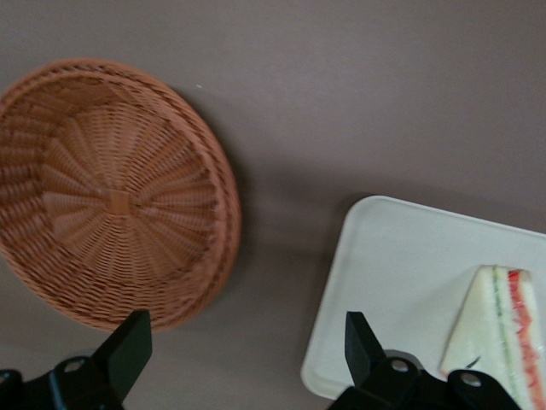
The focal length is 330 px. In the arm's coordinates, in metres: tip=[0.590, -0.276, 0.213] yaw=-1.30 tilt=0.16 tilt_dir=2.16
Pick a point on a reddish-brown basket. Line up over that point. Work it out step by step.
Reddish-brown basket: pixel (110, 193)
Where the gripper would land: (292, 215)
Offset right in the picture ≈ -0.210 m
Offset up in the picture ≈ 0.026 m
Picture right, in the arm's axes = (cos(yaw), sin(yaw)) = (cos(-1.30), sin(-1.30)) = (0.267, -0.964)
Picture up, in the arm's axes = (-sin(yaw), cos(yaw)) = (0.964, 0.267)
Move = offset right × picture right + offset up × picture up = -0.210 × (0.267, -0.964) + 0.026 × (0.964, 0.267) = (-0.031, 0.209) m
New position = tip + move = (0.590, -0.276) + (-0.031, 0.209) = (0.559, -0.067) m
Length of the move = √((-0.031)² + 0.209²) = 0.211 m
Lined up already (within 0.02 m)? 0.211 ≥ 0.02, so no
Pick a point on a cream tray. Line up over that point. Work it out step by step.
Cream tray: pixel (400, 264)
Where the gripper would land: (292, 215)
Offset right in the picture ≈ 0.121 m
Offset up in the picture ≈ -0.054 m
Picture right, in the arm's axes = (cos(yaw), sin(yaw)) = (cos(-1.30), sin(-1.30)) = (0.267, -0.964)
Picture up, in the arm's axes = (-sin(yaw), cos(yaw)) = (0.964, 0.267)
Move = offset right × picture right + offset up × picture up = 0.121 × (0.267, -0.964) + (-0.054) × (0.964, 0.267) = (-0.020, -0.131) m
New position = tip + move = (0.590, -0.276) + (-0.020, -0.131) = (0.570, -0.407) m
Length of the move = √((-0.020)² + (-0.131)²) = 0.133 m
Lined up already (within 0.02 m)? 0.133 ≥ 0.02, so no
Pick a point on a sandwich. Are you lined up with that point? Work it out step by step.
Sandwich: pixel (499, 328)
Where the gripper would land: (292, 215)
Offset right in the picture ≈ 0.205 m
Offset up in the picture ≈ -0.096 m
Picture right, in the arm's axes = (cos(yaw), sin(yaw)) = (cos(-1.30), sin(-1.30)) = (0.267, -0.964)
Picture up, in the arm's axes = (-sin(yaw), cos(yaw)) = (0.964, 0.267)
Move = offset right × picture right + offset up × picture up = 0.205 × (0.267, -0.964) + (-0.096) × (0.964, 0.267) = (-0.038, -0.223) m
New position = tip + move = (0.590, -0.276) + (-0.038, -0.223) = (0.552, -0.499) m
Length of the move = √((-0.038)² + (-0.223)²) = 0.226 m
Lined up (within 0.02 m)? 0.226 ≥ 0.02, so no
